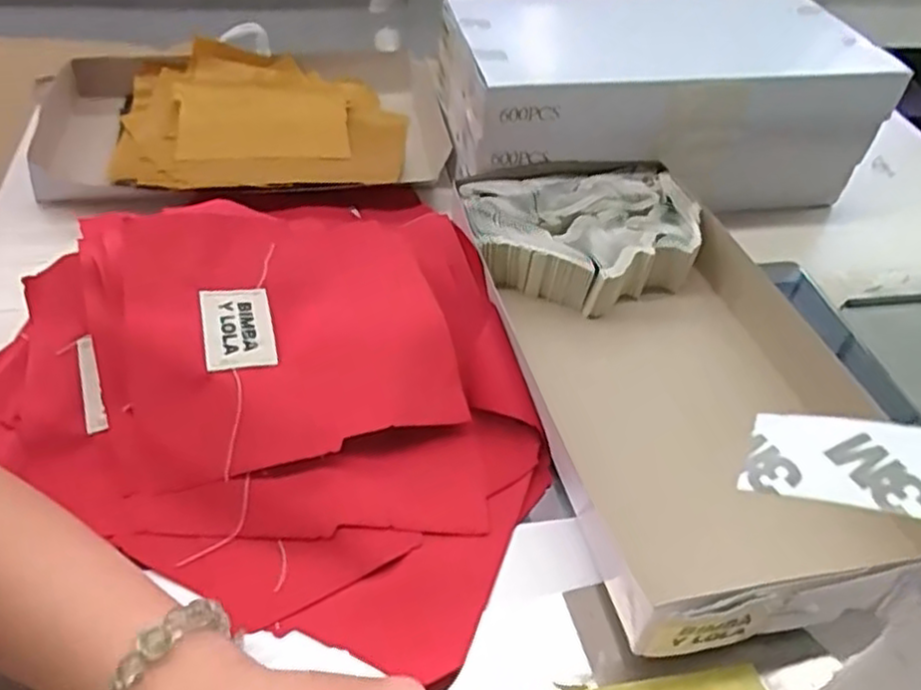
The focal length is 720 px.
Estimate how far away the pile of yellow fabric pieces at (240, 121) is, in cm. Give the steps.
Opposite edges: (119, 120), (408, 120)
Real size ~ 24.5 cm
Size in pixels = 408 - 119 = 289 px
Depth = focal length * real size / size in pixels = 720 * 24.5 / 289 = 61.0 cm
